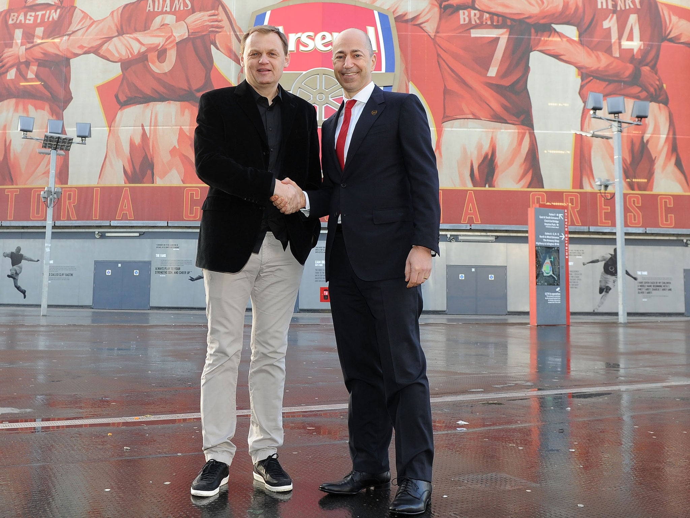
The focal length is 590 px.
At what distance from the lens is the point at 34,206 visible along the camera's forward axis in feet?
77.9

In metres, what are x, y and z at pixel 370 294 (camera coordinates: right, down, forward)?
(0.10, 0.15, 2.44)

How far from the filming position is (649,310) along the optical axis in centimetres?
2388

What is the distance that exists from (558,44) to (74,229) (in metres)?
20.9

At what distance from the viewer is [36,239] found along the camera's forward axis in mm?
23719

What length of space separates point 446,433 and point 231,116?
2138mm

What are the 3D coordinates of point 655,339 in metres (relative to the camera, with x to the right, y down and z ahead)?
(5.70, 1.47, 10.90)

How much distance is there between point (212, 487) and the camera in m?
2.29

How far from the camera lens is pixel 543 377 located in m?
5.87

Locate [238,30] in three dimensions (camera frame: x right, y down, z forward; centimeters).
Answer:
(-437, -934, 2425)

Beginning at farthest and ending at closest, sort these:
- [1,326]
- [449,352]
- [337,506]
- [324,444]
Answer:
[1,326] → [449,352] → [324,444] → [337,506]

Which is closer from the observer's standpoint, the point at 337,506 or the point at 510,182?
the point at 337,506

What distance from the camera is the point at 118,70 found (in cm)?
2405

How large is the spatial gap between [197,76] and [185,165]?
3.71 metres

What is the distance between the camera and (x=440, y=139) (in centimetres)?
2331

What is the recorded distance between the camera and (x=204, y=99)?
2598 mm

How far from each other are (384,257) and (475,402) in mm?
2466

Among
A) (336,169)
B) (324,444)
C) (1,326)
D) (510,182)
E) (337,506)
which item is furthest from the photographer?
(510,182)

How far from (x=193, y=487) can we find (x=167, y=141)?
22.7m

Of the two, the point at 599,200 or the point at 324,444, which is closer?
the point at 324,444

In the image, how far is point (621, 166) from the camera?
17.7 meters

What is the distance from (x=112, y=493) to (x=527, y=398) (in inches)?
131

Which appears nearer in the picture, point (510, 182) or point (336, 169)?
point (336, 169)
